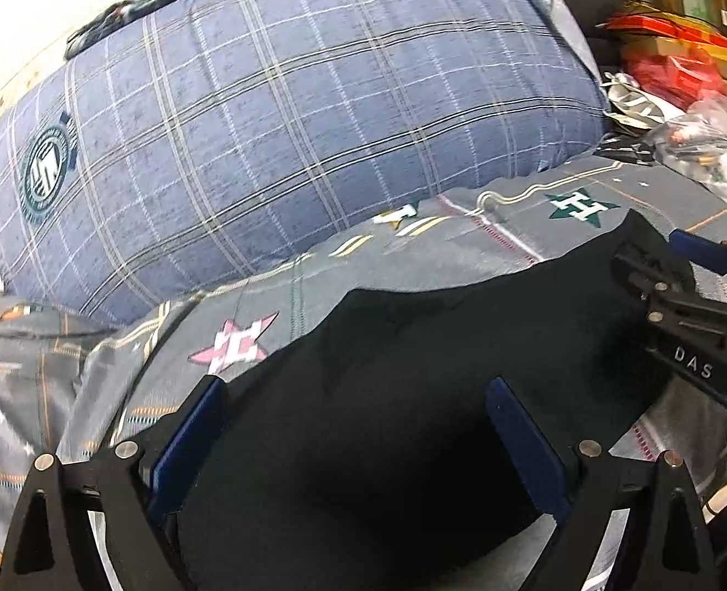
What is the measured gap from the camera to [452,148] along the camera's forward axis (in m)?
0.461

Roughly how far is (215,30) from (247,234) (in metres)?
0.311

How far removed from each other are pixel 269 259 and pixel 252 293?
85 mm

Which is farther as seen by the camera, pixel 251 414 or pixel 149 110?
pixel 149 110

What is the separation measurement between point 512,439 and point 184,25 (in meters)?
0.575

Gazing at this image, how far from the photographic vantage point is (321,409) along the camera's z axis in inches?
7.81

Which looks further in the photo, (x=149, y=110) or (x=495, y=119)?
(x=495, y=119)

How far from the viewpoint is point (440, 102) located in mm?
432

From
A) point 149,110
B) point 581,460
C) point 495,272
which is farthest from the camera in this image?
point 149,110

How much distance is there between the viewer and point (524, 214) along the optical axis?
1.209 feet

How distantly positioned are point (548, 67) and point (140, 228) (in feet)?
2.413

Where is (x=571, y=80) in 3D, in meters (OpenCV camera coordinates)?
(0.411, -0.412, 0.466)

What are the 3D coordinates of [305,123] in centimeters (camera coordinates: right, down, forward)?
(-7.6, -22.8, 40.5)

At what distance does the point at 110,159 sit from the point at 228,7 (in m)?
0.278

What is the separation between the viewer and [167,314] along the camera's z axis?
0.414 m

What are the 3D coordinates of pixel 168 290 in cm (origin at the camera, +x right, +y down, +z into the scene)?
(-28.4, -0.5, 43.5)

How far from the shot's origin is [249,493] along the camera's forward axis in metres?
0.160

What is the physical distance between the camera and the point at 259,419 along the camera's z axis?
0.646 feet

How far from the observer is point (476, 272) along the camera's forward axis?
0.310 m

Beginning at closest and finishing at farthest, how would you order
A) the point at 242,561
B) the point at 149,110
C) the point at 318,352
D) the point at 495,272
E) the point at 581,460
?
the point at 581,460, the point at 242,561, the point at 318,352, the point at 495,272, the point at 149,110

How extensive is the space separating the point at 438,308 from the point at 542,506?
0.688 feet

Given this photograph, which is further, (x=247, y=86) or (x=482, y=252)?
(x=247, y=86)

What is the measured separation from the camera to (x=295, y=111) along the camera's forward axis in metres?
0.396
